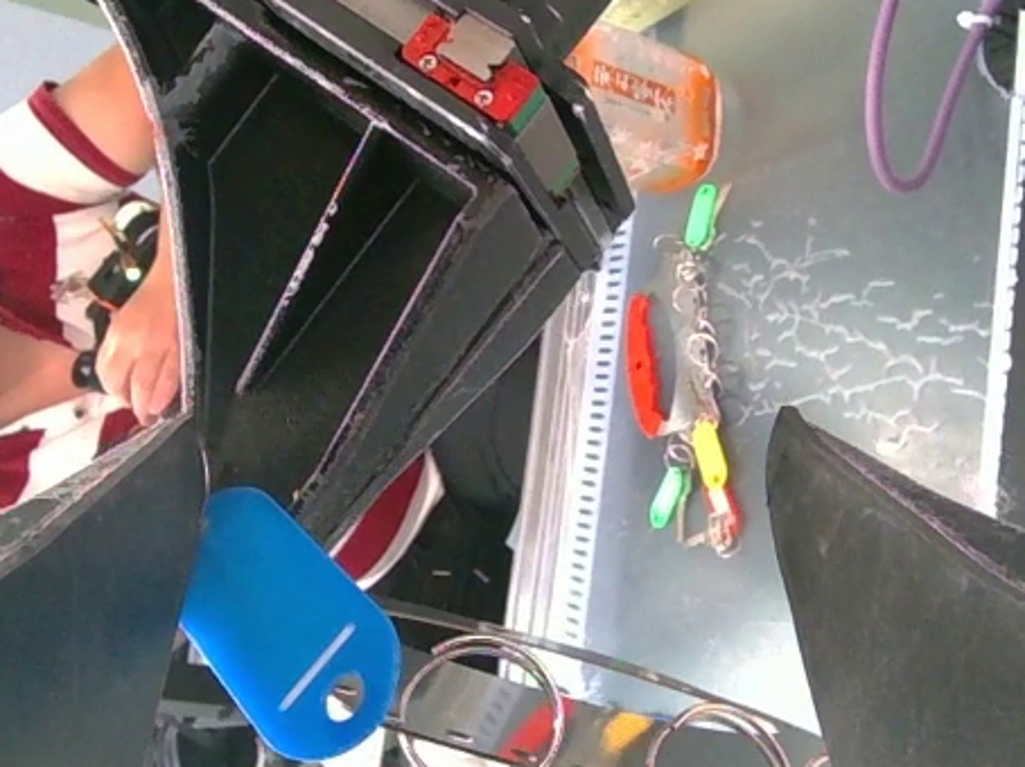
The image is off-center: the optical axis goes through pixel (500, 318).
Provide the 3D position vector of the blue tag in the camera's frame, axes x right, y down, z forward, in m.

(-0.028, 0.041, 0.130)

